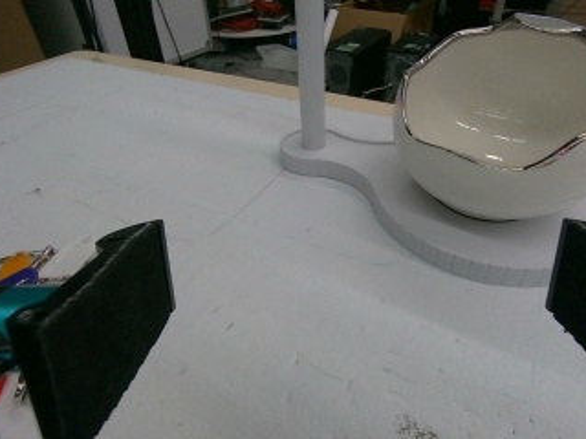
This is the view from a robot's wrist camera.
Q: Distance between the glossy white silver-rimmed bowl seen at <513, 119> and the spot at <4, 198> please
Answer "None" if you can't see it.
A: 391 millimetres.
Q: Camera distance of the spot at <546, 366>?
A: 185 millimetres.
